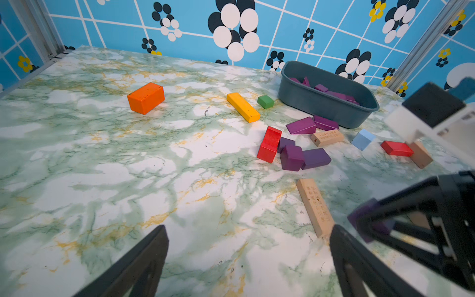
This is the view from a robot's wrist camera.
Operator: Suppose the right side of the image were blacked out. Would the storage bin at pixel (318, 105) be hidden?
A. yes
B. no
Robot: A.
Operator: To decrease the gap between the light-blue cube at pixel (362, 138) and the orange block at pixel (146, 98) by moving only the light-blue cube at pixel (362, 138), do I sweep it left or right in the image?
A. right
B. left
Robot: B.
Operator: If a robot asked for the leftmost of the orange block at pixel (146, 98) and the light-blue cube at pixel (362, 138) picked the orange block at pixel (146, 98), did it make a mistake?
A. no
B. yes
Robot: A.
Operator: If this photo were cropped to just its right half, would most of the storage bin at pixel (318, 105) survive the crop?
A. no
B. yes
Robot: B.
